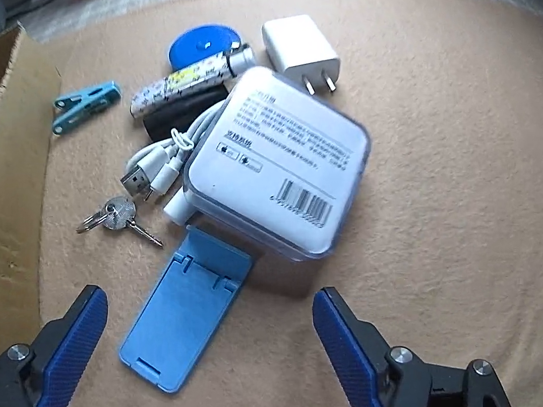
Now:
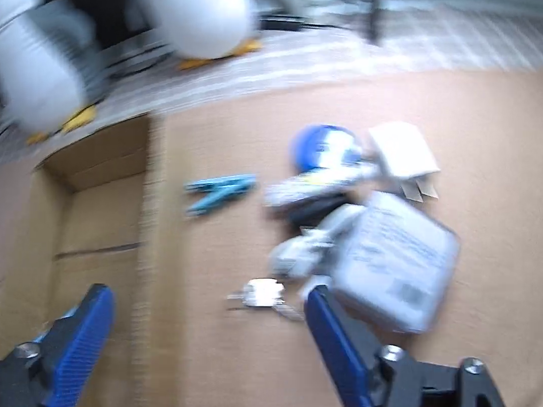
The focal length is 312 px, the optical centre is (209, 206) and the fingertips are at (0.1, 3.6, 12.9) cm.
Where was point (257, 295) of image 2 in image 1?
[115, 216]
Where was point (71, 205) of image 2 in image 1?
out of view
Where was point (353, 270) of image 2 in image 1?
[219, 167]
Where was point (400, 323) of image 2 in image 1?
[296, 245]
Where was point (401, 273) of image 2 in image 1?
[290, 174]
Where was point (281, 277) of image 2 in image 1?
[139, 191]
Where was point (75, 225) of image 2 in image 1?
out of view
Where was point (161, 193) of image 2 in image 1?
out of view
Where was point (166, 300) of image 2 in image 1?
[7, 221]
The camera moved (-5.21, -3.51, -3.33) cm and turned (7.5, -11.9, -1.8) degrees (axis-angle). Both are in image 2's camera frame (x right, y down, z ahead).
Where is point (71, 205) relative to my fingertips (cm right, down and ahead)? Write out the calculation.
In image 1: out of view, so can't triangulate
Depth by eye ~ 32.8 cm
Right of the camera ~ -15.5 cm
Down from the camera ~ -0.1 cm
Offset = (right, down, depth) - fingertips = (-15.5, -0.1, 32.8) - (0.1, 3.6, 12.9) = (-15.6, -3.7, 19.9) cm
Would the fingertips close on that exact spot? no
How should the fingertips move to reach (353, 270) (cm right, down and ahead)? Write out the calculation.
In image 1: (219, 167)
Lens distortion: too large to triangulate
Depth by eye ~ 15.4 cm
Right of the camera ~ 7.8 cm
Down from the camera ~ 3.5 cm
Offset = (right, down, depth) - fingertips = (7.8, 3.5, 15.4) - (0.1, 3.6, 12.9) = (7.7, -0.1, 2.5) cm
Would the fingertips close on that exact spot? no
